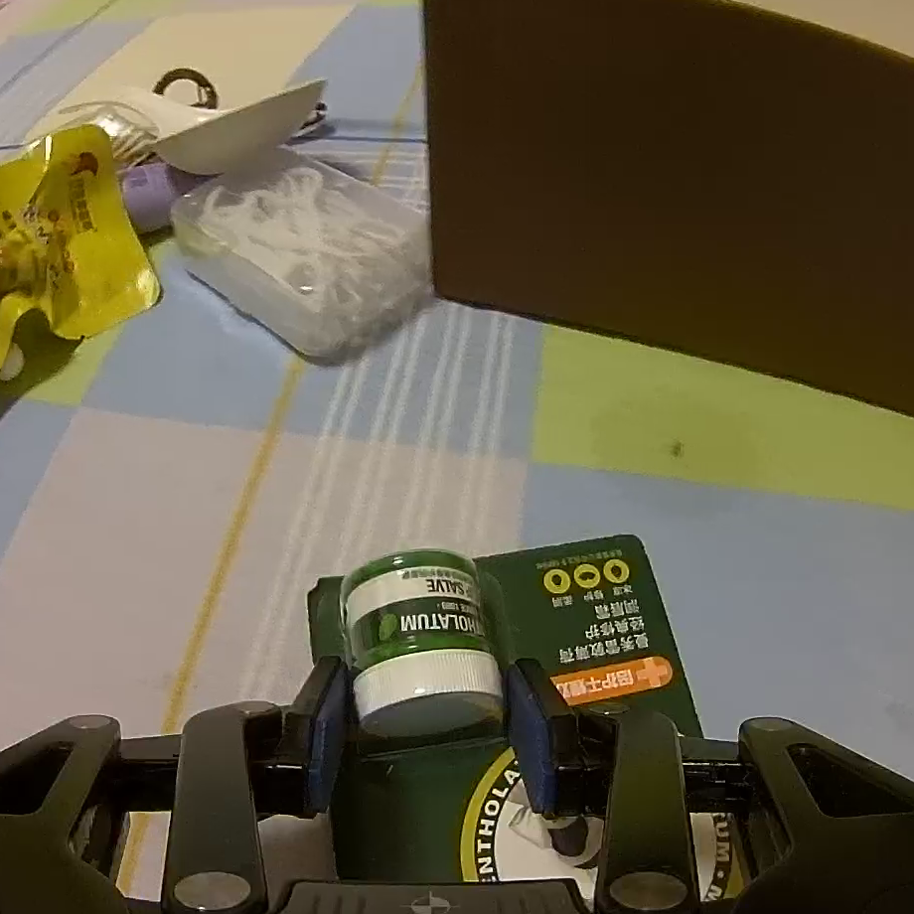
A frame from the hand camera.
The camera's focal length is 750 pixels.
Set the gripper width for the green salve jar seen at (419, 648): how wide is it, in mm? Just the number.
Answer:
27
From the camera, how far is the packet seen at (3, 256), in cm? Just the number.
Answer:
21.0
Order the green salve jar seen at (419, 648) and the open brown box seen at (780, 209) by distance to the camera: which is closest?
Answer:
green salve jar
